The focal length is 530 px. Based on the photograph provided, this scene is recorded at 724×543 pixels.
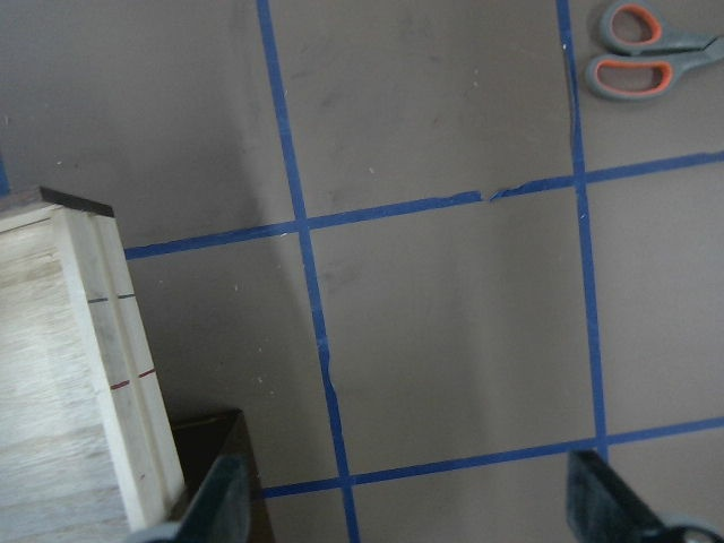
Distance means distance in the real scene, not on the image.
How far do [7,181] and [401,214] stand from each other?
334 millimetres

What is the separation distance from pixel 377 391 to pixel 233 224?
0.641ft

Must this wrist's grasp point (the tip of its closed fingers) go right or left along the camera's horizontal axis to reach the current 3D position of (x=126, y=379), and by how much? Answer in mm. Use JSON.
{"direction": "left", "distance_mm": 157}

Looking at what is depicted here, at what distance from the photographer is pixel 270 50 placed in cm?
42.6

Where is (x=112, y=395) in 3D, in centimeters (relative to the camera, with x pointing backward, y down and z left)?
(-30.3, 7.0, 14.5)

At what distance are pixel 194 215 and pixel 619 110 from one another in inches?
14.49

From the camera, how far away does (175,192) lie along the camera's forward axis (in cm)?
44.5

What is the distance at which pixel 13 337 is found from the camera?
352 millimetres

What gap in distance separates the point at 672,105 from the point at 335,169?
0.939 feet

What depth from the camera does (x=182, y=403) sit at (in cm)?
47.6

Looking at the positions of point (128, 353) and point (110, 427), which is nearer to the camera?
point (110, 427)

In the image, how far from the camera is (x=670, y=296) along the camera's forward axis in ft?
1.52

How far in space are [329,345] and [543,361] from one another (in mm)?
193

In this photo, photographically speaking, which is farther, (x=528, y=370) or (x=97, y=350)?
(x=528, y=370)

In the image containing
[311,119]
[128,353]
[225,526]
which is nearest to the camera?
[225,526]

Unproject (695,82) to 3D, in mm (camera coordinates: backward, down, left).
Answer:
(-434, -159, -276)

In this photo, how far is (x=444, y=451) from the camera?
0.49 meters

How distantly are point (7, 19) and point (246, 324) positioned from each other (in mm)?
313

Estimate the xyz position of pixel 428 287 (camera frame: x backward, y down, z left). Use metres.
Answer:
(-0.460, 0.013, -0.057)

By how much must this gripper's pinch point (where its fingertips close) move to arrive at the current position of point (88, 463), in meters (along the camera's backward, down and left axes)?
(-0.191, 0.070, 0.197)

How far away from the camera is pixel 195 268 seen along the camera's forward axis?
1.495ft

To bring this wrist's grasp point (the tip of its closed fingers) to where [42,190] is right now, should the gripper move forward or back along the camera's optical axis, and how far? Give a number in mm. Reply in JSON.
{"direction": "forward", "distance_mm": 127}

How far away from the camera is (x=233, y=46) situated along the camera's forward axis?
425 mm

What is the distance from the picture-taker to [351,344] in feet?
1.53

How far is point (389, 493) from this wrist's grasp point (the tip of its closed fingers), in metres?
0.36

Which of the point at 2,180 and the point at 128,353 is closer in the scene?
the point at 128,353

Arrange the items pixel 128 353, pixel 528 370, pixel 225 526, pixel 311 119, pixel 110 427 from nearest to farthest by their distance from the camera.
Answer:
1. pixel 225 526
2. pixel 110 427
3. pixel 128 353
4. pixel 311 119
5. pixel 528 370
